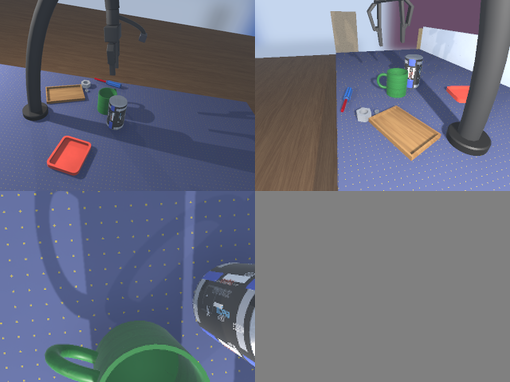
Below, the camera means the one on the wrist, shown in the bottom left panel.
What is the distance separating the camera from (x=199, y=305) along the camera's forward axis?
0.956 ft

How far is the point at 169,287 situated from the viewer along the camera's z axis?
1.023 feet

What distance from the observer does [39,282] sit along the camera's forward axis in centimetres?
30.1

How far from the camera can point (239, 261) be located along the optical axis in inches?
12.43

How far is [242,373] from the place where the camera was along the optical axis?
1.065 ft
